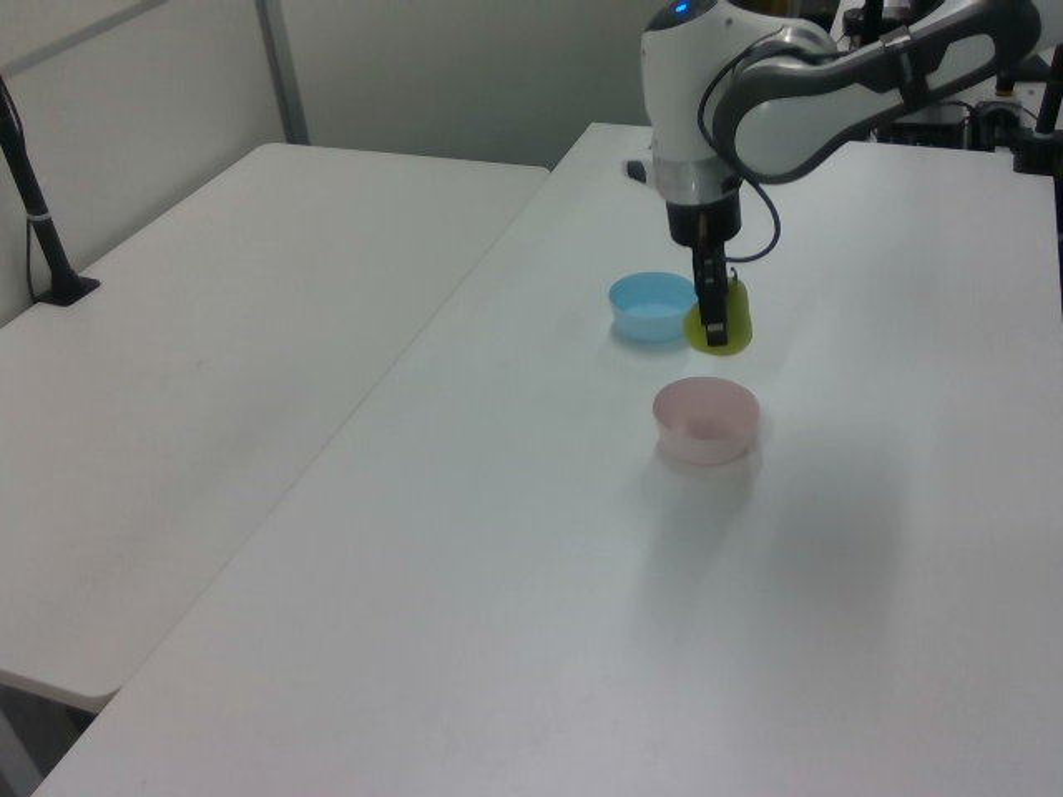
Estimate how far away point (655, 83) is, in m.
0.94
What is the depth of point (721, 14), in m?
0.90
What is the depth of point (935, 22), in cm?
79.2
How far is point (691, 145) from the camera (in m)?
0.96
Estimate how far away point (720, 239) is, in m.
1.03
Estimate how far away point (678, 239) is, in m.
1.05
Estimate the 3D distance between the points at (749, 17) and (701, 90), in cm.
7.5
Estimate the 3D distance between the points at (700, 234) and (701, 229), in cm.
0.6
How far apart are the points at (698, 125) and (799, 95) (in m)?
0.14
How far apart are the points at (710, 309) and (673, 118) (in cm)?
21.7
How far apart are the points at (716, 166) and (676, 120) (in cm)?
6.2
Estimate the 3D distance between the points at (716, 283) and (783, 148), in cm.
20.2
